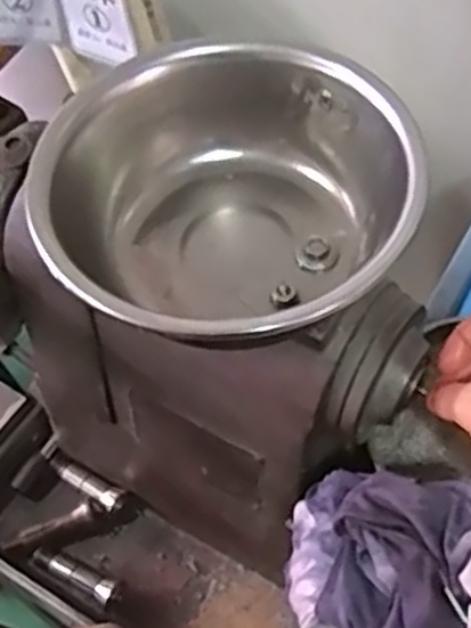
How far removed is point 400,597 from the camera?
1.213 ft

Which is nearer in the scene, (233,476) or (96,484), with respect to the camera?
(233,476)

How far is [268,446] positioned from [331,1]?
0.57 metres

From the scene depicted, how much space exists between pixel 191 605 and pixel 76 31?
44.5cm

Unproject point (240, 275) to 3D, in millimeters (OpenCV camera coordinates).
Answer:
(3, -20, 434)

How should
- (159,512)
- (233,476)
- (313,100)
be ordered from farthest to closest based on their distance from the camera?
(159,512), (233,476), (313,100)

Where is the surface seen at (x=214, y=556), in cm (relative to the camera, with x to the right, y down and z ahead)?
(-1.6, 19.2, 63.3)

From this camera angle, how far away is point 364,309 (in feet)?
1.36

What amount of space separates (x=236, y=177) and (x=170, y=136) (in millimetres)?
42

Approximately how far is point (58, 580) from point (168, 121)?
14.54 inches

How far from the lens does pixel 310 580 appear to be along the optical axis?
0.41m

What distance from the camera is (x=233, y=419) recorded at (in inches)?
18.90

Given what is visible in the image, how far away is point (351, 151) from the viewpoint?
43.0cm

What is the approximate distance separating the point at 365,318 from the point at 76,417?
0.26 meters

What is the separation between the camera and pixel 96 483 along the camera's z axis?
2.174 ft

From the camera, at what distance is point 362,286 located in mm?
347

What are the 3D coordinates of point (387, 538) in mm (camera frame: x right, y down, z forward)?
(73, 108, 381)

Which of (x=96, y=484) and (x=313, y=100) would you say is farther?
(x=96, y=484)

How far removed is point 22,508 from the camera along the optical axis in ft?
2.22

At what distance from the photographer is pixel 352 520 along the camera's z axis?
381 millimetres

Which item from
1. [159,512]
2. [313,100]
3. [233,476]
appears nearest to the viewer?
[313,100]

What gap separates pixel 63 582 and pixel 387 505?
343 millimetres
